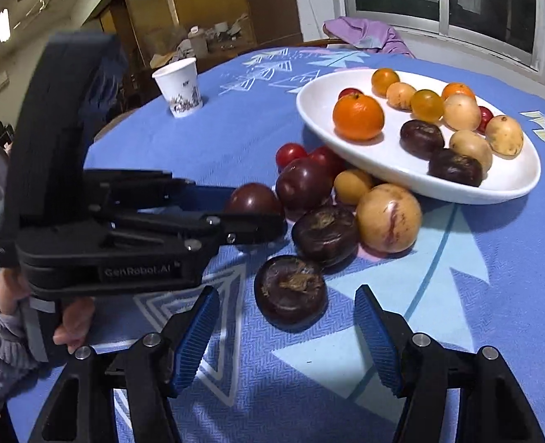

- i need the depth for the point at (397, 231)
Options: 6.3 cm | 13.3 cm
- 13.3 cm
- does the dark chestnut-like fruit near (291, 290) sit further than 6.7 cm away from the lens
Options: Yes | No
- Yes
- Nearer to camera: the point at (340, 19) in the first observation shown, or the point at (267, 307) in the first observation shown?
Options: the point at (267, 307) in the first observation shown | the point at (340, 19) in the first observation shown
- the point at (267, 307) in the first observation shown
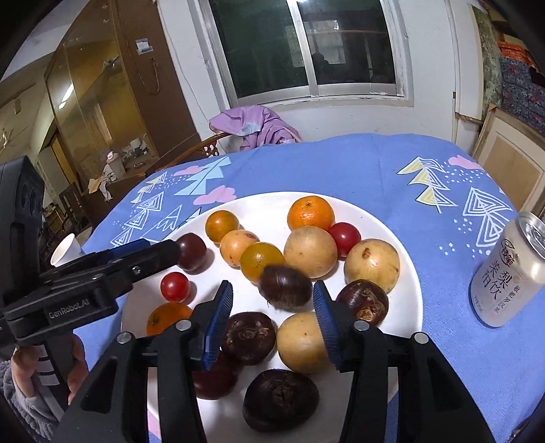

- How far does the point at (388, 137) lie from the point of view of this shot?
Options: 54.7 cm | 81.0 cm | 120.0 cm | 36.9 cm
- 36.9 cm
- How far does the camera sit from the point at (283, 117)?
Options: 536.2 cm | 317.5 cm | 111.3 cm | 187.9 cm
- 111.3 cm
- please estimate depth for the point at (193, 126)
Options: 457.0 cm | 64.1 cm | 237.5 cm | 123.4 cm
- 123.4 cm
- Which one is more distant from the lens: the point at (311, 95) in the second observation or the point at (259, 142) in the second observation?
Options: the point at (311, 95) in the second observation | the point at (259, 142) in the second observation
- the point at (311, 95) in the second observation
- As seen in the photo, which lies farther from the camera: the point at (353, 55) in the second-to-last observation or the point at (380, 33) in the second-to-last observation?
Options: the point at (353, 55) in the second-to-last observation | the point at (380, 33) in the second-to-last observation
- the point at (380, 33) in the second-to-last observation
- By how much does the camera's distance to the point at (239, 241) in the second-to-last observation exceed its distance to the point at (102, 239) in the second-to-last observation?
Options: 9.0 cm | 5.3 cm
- 5.3 cm
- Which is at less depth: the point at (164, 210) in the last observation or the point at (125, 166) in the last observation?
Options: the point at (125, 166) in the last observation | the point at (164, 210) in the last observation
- the point at (164, 210) in the last observation
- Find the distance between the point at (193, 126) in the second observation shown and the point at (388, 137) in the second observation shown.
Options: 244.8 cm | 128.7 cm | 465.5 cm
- 128.7 cm
